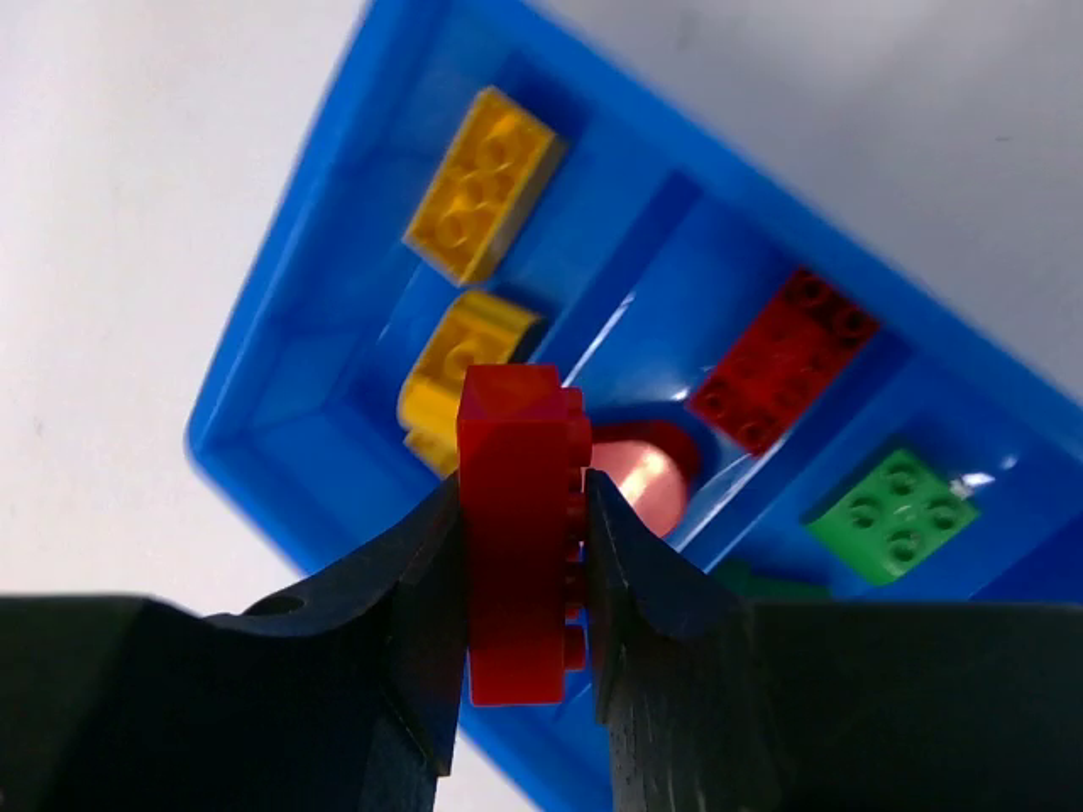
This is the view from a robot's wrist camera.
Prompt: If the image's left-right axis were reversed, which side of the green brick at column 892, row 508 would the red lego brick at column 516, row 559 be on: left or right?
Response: right

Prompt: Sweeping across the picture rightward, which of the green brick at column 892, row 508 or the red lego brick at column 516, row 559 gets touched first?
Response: the red lego brick

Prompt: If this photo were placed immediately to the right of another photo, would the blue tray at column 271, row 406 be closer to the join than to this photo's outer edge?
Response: yes

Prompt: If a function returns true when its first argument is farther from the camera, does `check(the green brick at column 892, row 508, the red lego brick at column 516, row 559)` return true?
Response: yes

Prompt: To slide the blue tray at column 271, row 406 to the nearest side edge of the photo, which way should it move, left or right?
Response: left

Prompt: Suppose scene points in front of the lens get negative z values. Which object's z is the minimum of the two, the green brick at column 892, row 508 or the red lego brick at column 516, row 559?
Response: the green brick

